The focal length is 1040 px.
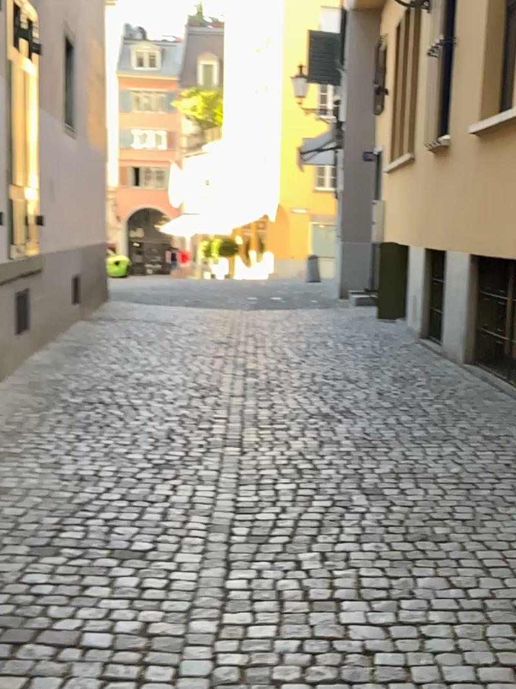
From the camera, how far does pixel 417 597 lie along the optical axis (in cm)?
347

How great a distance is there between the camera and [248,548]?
401cm

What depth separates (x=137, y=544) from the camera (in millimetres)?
4057

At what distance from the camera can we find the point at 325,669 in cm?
293

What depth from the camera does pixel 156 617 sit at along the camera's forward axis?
333cm
